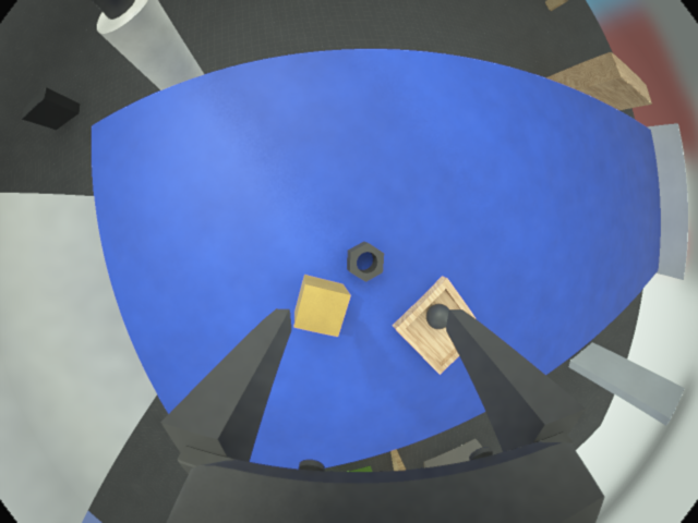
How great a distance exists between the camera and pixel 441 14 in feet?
3.50

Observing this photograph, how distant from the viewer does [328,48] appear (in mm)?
1018

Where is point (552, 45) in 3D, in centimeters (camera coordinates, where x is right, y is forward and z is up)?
(180.2, 123.8, 191.8)

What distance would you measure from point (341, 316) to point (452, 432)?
1.99 metres

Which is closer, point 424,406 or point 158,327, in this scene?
point 158,327

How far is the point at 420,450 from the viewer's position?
60.98 inches

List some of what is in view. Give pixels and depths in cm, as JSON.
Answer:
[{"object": "ball", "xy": [437, 316], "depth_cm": 25.4}, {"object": "nut", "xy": [372, 268], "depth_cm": 25.2}, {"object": "tray", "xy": [428, 337], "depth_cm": 28.5}, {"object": "cube", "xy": [321, 305], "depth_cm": 21.7}]

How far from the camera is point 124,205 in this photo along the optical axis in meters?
0.20

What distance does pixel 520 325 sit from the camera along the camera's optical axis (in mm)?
320

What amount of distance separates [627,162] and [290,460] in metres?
0.93

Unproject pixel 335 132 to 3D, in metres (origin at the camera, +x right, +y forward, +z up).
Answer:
(-0.013, 0.233, 0.125)

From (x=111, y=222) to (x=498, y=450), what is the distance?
301.7cm

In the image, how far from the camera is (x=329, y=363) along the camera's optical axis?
0.27m

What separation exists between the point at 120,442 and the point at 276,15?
1811 millimetres

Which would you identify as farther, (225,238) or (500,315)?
(500,315)

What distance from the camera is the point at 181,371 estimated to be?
0.24 m

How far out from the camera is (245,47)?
939 mm

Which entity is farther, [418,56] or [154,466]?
[154,466]
